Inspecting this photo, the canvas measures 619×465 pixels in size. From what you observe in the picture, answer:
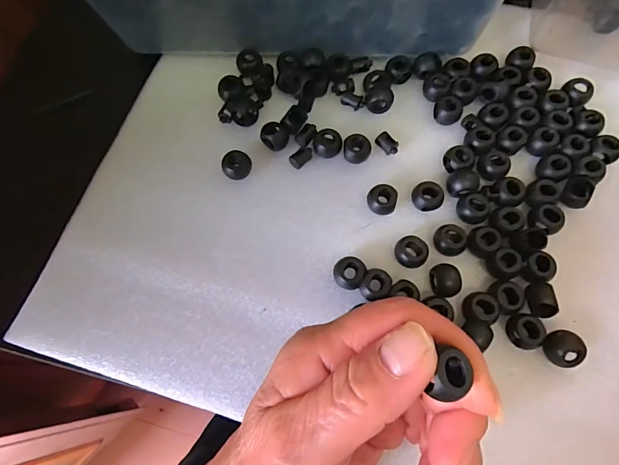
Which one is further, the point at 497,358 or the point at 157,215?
the point at 157,215

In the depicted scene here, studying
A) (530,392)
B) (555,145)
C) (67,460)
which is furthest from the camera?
(67,460)

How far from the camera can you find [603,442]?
200 millimetres

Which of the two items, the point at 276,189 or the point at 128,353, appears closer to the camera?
the point at 128,353

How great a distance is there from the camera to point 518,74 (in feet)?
0.88

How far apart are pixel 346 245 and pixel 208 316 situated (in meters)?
0.09

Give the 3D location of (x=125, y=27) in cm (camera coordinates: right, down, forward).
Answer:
(-14.3, -16.0, 29.1)

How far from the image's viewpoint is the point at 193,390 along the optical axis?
0.21m

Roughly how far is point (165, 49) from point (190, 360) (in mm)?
252

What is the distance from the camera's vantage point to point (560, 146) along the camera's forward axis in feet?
0.81

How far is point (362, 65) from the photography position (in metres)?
0.29

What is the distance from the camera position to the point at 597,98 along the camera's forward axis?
271 millimetres

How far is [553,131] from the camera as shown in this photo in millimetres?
250

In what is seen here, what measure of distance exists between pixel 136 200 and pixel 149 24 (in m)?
0.14

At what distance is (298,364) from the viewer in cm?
14.4

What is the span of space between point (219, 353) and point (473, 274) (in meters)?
0.16

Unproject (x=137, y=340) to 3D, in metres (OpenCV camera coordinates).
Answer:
(-0.104, 0.065, 0.227)

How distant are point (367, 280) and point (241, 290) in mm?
77

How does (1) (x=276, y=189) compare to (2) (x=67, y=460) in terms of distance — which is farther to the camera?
(2) (x=67, y=460)

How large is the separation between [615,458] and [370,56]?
0.28 m

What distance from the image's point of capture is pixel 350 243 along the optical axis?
0.24 m

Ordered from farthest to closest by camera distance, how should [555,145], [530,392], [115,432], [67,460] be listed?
[115,432] > [67,460] > [555,145] > [530,392]

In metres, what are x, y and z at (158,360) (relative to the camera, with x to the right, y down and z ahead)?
(-0.088, 0.075, 0.220)
